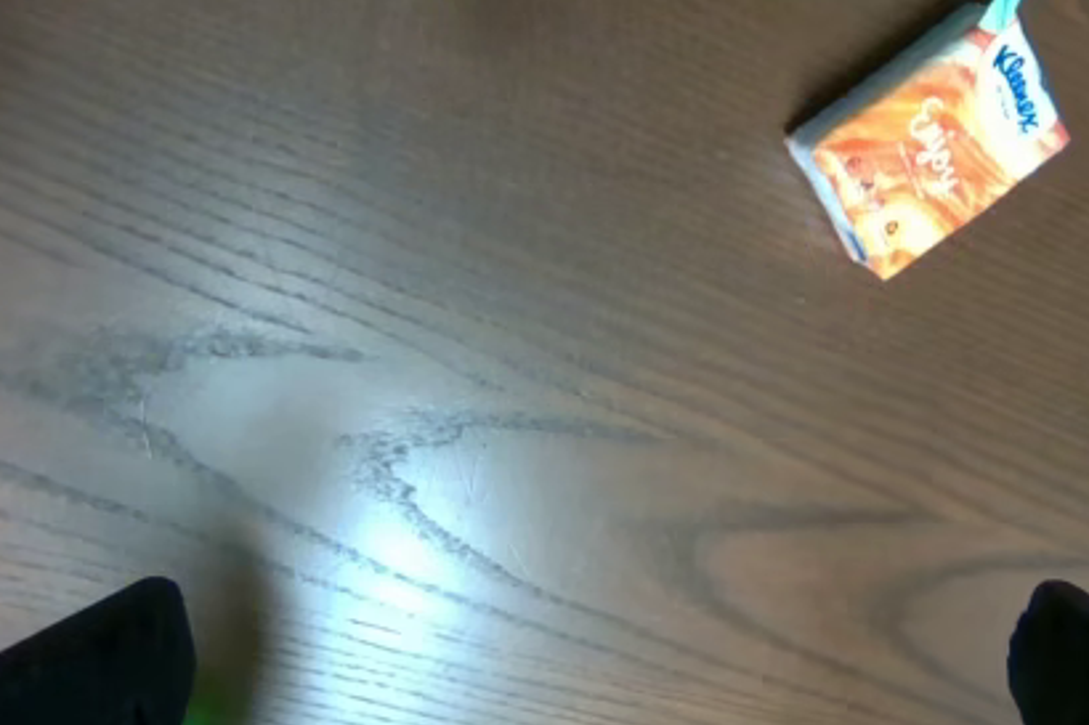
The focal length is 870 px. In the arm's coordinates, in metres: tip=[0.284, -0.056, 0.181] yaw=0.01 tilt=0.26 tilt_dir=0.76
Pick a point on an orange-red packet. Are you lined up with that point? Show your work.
Orange-red packet: at (915, 152)
Going straight down, the gripper lands at: (483, 263)
Error right in the image ≈ 0.127 m
Error up in the image ≈ 0.037 m
Image right, in the arm's axes = (cos(yaw), sin(yaw)) = (cos(0.01), sin(0.01)) = (1.000, 0.010)
Image up, in the arm's axes = (-sin(yaw), cos(yaw)) = (-0.010, 1.000)
Move = error right · image right + error up · image up = 0.127 · (1.000, 0.010) + 0.037 · (-0.010, 1.000) = (0.127, 0.038) m
Target = tip + move = (0.284, -0.056) + (0.127, 0.038) = (0.411, -0.018) m
Distance to move = √(0.127² + 0.038²) = 0.133 m
Lined up (within 0.02 m)? 0.133 ≥ 0.02, so no
